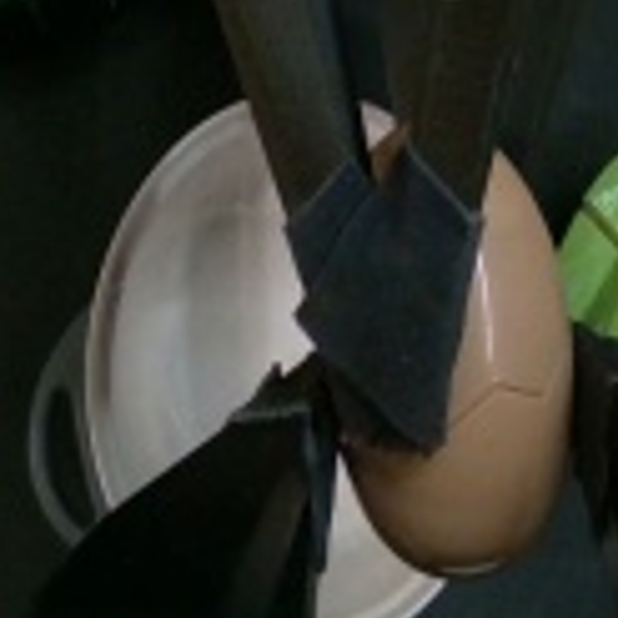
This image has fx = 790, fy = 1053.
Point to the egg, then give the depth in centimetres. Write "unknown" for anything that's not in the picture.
<469, 404>, 10.8 centimetres

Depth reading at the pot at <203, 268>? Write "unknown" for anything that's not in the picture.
Roughly 24.3 centimetres

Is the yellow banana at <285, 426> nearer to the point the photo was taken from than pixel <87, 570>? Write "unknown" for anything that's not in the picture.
unknown

